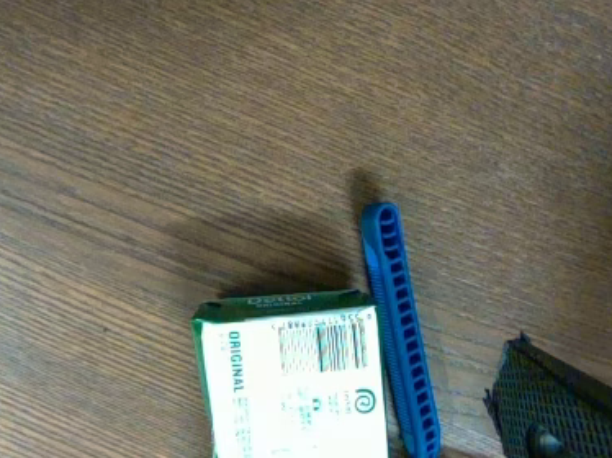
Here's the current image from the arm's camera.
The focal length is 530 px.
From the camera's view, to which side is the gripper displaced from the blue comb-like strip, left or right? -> left
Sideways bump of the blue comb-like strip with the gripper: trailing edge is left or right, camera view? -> left
